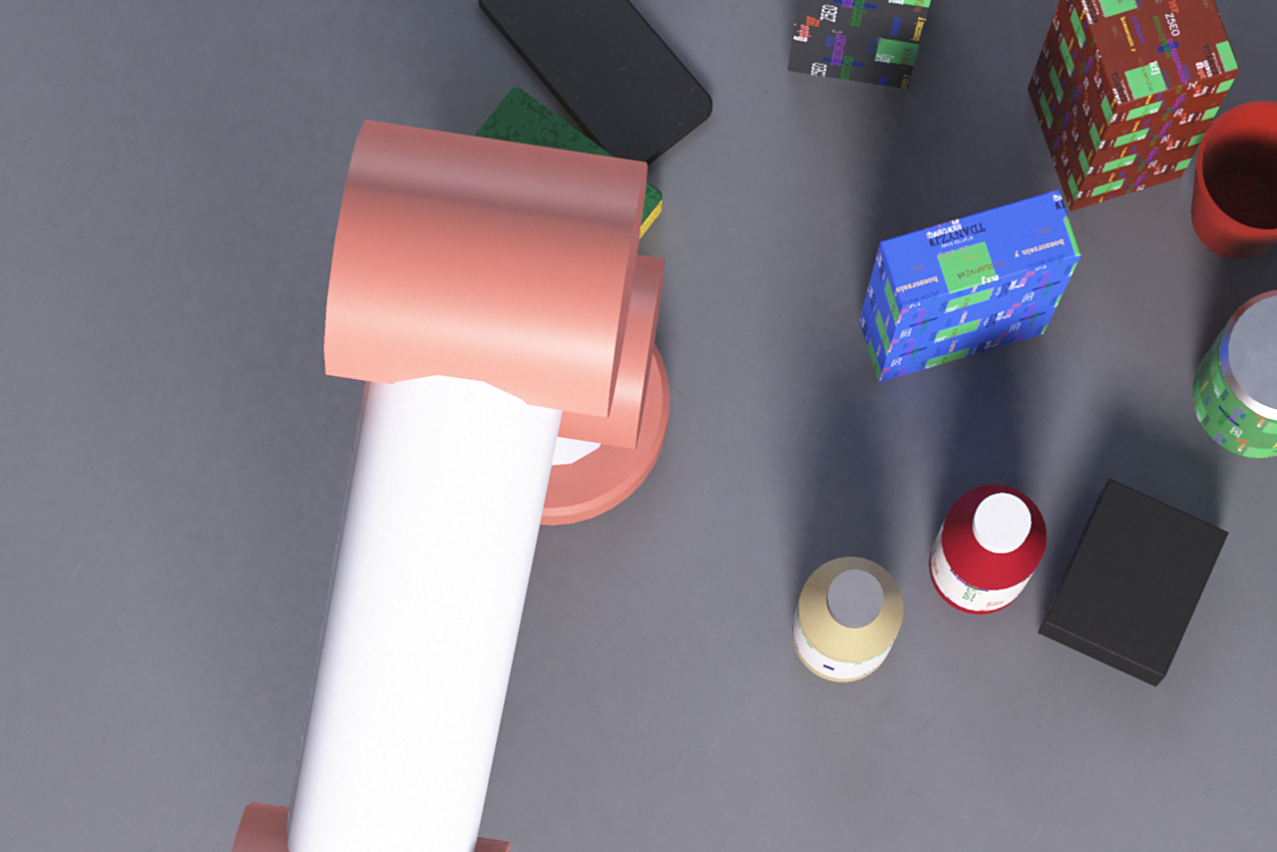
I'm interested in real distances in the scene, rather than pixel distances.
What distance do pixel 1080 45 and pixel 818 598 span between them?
330mm

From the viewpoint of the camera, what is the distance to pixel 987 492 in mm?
2082

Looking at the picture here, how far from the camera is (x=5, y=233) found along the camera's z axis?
7.279 ft

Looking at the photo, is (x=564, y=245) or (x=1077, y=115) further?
(x=1077, y=115)

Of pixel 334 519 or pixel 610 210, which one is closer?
pixel 610 210

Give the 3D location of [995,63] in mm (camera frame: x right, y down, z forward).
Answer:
(209, -213, 2245)

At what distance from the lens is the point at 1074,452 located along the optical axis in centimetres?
219.6

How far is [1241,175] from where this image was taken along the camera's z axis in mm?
2227

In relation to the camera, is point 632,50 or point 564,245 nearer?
point 564,245

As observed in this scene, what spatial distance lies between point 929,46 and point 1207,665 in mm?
397

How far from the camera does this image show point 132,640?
7.119ft

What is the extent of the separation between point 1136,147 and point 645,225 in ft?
0.94

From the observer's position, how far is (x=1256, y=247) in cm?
217.4

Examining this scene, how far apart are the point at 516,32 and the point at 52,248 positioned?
29.7cm

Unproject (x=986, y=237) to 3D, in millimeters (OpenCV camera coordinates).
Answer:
(185, -100, 2034)

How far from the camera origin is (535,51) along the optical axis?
223.5 centimetres

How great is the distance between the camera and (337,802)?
1.56m
